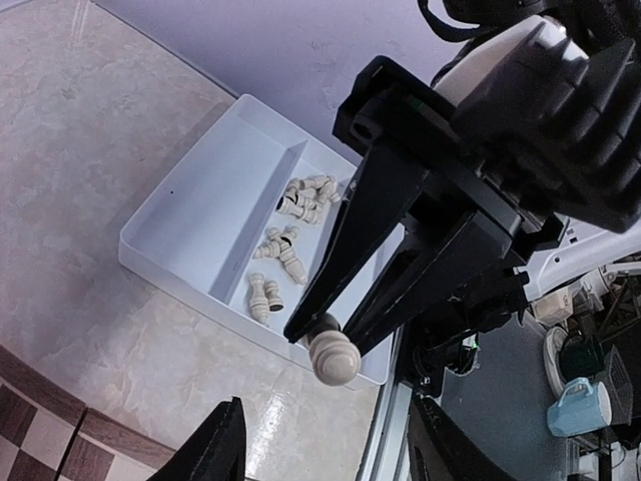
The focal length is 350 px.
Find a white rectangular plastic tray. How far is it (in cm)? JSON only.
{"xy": [190, 239], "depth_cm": 31.0}
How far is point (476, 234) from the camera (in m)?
0.11
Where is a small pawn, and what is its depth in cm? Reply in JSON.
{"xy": [276, 305], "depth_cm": 31.5}
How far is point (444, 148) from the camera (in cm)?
11.0
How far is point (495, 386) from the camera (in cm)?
45.2
